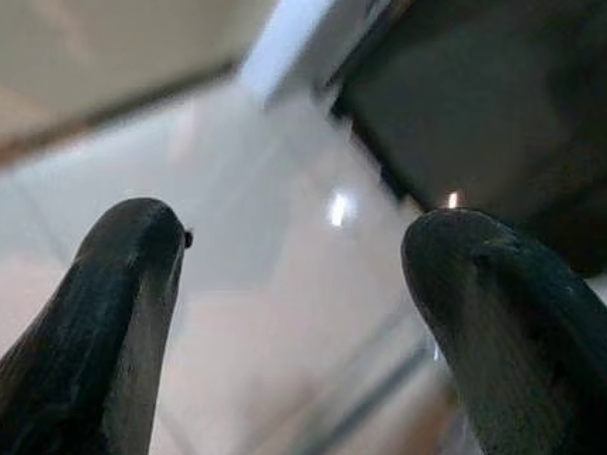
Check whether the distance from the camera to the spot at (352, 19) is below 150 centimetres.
yep

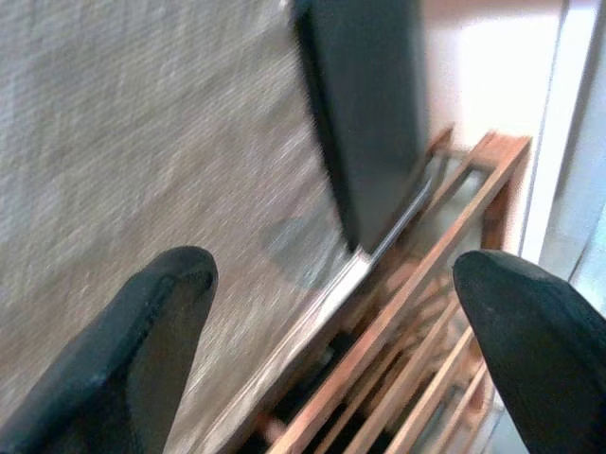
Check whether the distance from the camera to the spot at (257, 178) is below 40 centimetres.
yep

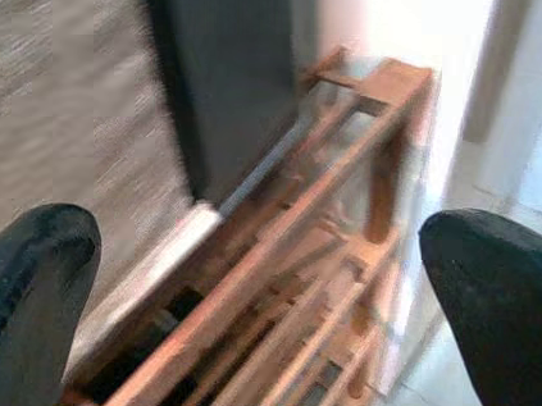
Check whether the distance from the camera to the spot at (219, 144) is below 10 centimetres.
nope

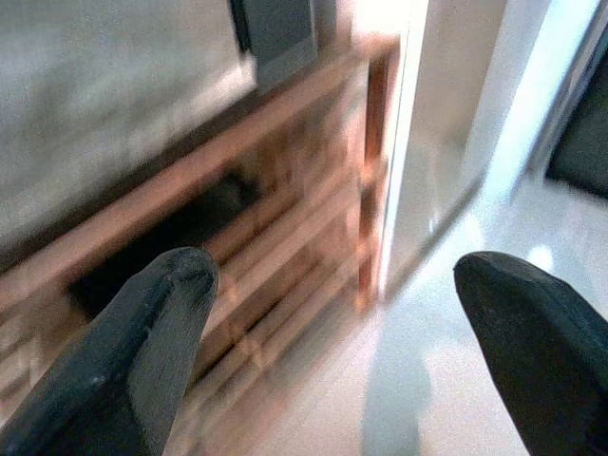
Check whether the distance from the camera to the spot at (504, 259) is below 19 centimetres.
yep

